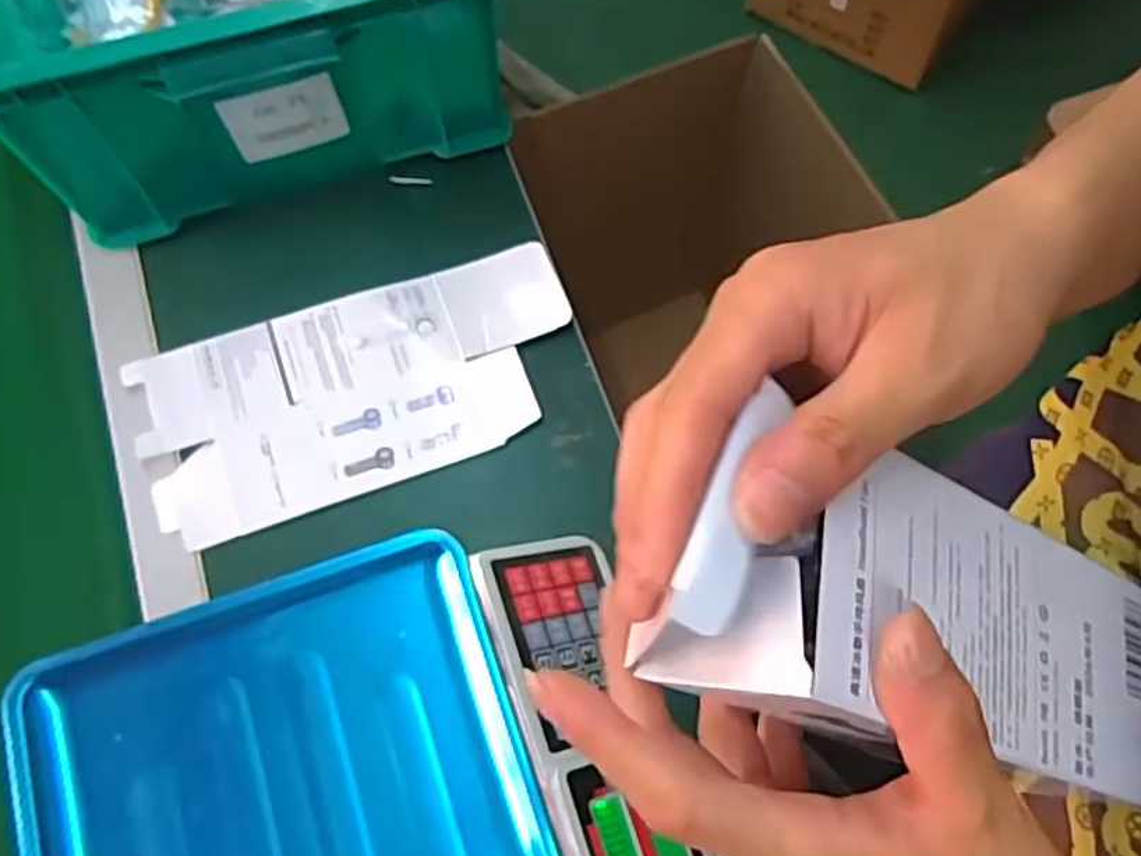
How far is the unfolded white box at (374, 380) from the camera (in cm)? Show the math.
Opposite edges: (139, 460), (572, 321)
Actual span: about 32.8 cm
Span in the image = sqrt((572 - 139)^2 + (460 - 321)^2) = 455 px
Focal length: about 860 px
Depth = focal length * actual span / span in the image = 860 * 32.8 / 455 = 62.0 cm
